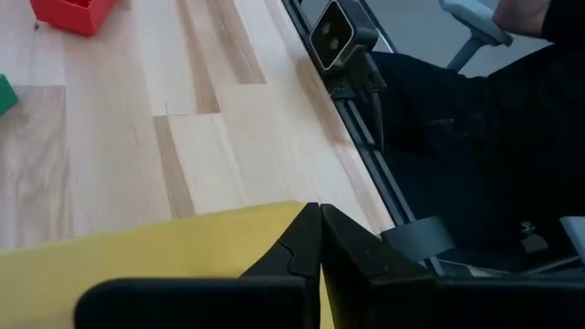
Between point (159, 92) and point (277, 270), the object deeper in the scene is point (159, 92).
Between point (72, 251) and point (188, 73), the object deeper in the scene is point (188, 73).
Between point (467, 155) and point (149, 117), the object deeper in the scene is point (467, 155).
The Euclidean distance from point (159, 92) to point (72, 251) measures 10.7 cm.
